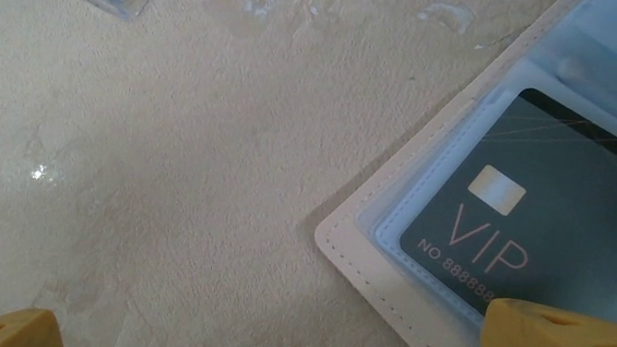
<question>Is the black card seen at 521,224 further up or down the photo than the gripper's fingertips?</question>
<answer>up</answer>
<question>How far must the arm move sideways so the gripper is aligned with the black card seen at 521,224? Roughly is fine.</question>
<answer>6 cm to the right</answer>
